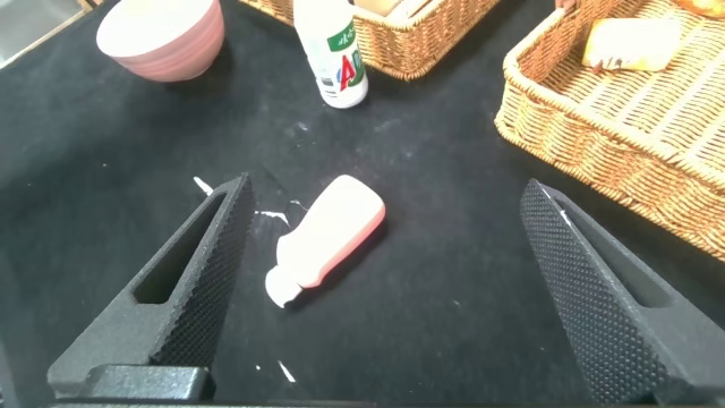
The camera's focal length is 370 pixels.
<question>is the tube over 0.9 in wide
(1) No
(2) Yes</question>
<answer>(2) Yes</answer>
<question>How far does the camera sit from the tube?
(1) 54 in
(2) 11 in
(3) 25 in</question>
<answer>(2) 11 in</answer>
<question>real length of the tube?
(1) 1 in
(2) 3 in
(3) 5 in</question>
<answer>(3) 5 in</answer>
